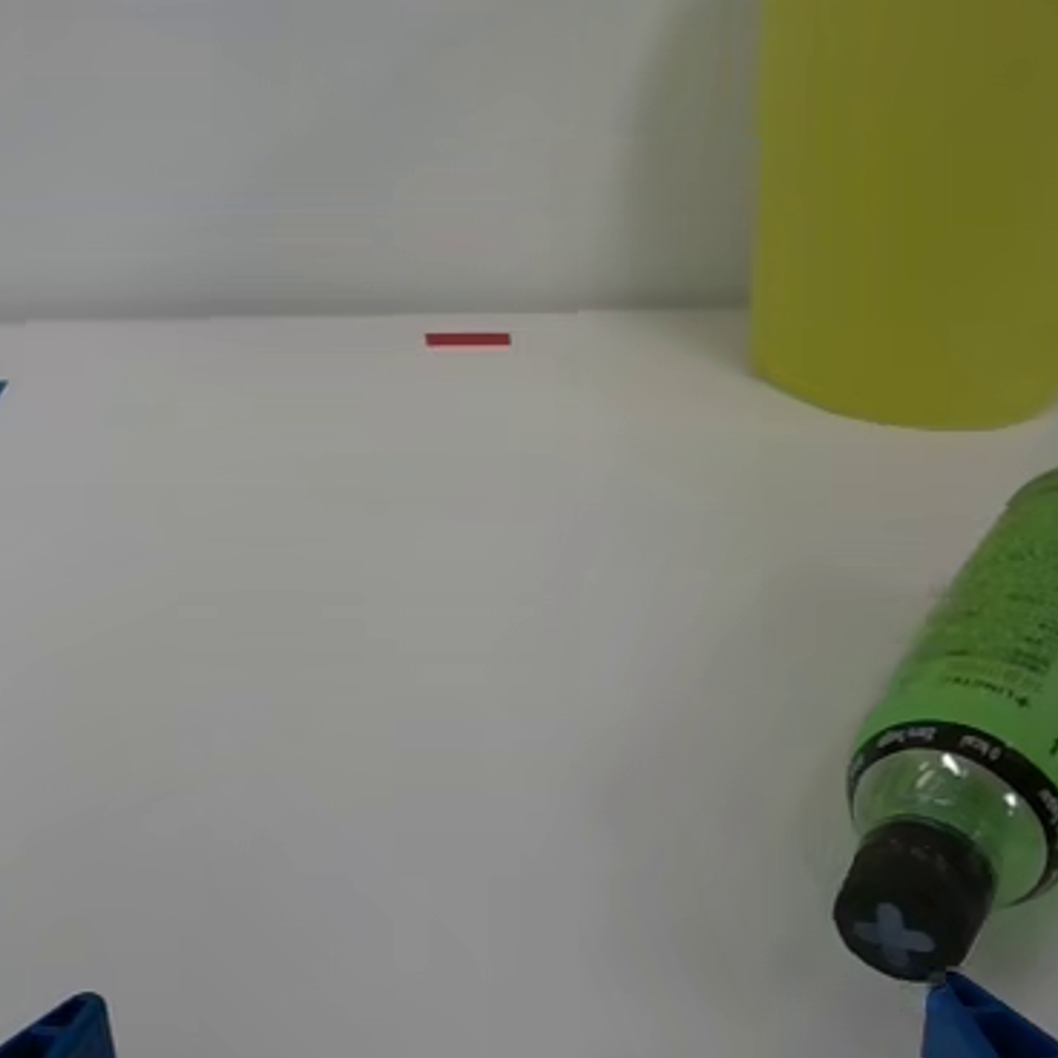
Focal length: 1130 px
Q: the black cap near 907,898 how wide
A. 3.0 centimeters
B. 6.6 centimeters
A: A
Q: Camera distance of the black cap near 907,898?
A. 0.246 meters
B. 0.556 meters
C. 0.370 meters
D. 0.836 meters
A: A
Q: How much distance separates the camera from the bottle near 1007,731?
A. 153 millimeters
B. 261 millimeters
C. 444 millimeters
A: B
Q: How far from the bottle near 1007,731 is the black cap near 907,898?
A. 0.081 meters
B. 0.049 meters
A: B
